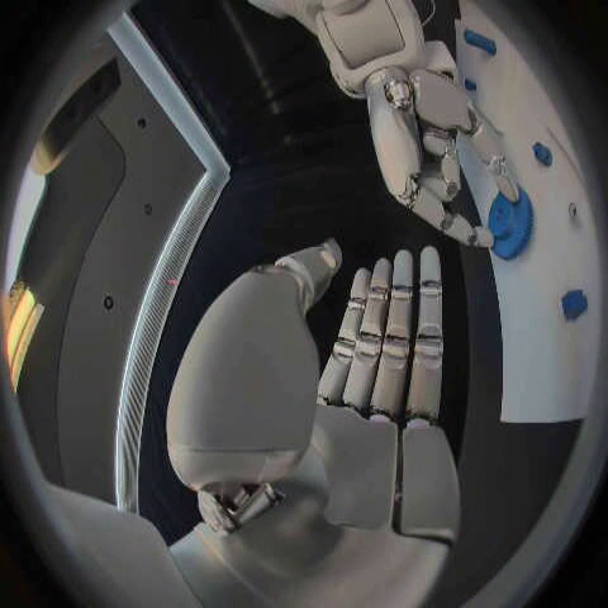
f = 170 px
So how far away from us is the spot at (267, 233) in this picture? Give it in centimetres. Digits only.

87.6

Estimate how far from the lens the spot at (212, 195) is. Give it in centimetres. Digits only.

125.1

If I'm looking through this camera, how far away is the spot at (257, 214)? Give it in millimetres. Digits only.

976

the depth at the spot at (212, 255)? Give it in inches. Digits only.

38.2

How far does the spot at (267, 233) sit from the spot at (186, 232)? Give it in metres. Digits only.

0.710

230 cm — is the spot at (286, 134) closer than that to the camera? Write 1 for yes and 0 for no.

1

